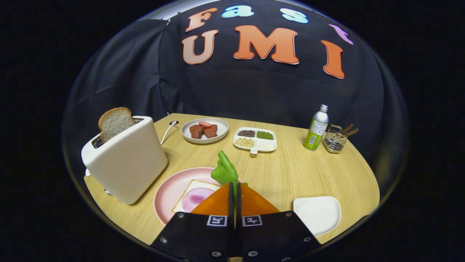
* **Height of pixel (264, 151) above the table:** 0 cm.
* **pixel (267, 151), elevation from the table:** 0 cm.
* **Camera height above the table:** 27 cm.
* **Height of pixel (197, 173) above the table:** 3 cm.
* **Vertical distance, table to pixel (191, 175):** 3 cm.
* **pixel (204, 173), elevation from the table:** 3 cm.
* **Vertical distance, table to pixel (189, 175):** 3 cm.
